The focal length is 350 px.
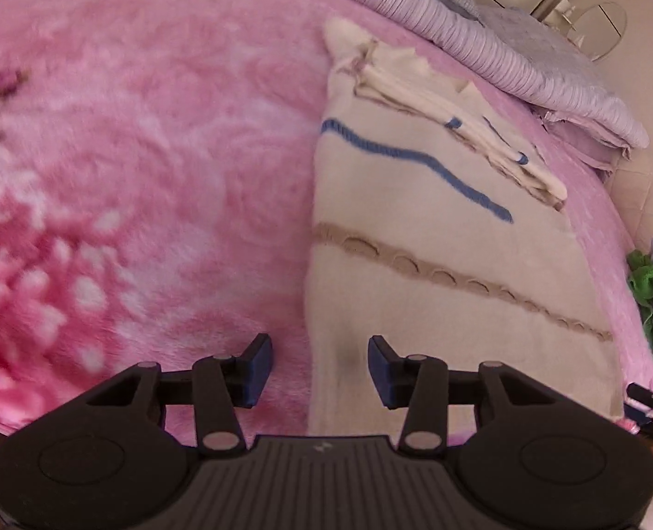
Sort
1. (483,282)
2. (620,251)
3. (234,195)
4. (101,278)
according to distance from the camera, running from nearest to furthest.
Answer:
(101,278) < (234,195) < (483,282) < (620,251)

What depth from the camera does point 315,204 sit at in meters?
0.198

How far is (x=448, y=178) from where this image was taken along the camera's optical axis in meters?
0.281

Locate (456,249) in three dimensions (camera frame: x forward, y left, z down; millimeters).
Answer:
(238, -92, -11)

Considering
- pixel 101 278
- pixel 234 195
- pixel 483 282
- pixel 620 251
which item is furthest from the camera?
pixel 620 251

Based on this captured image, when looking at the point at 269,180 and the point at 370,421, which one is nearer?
the point at 370,421

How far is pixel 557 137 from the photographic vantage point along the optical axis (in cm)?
80.8

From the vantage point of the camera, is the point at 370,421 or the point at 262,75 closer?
the point at 370,421

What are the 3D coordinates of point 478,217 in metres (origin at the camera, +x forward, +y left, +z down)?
(0.277, -0.128, -0.041)

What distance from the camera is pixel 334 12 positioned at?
47.3cm

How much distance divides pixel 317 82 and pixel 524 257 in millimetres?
258

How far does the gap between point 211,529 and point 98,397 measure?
52 mm

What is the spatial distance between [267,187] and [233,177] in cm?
2.1

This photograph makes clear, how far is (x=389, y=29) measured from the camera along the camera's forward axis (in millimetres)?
552

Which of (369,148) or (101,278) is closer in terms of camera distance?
(101,278)

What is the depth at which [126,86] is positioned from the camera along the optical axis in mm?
196

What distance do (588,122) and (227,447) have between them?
1.120 m

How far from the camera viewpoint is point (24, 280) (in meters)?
0.112

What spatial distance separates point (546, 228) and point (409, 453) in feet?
1.317

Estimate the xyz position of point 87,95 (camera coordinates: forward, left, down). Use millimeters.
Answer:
(175, 160, -115)

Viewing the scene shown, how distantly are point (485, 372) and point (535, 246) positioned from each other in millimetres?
289

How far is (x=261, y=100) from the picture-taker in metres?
0.253

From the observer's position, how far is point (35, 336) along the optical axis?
10.6cm
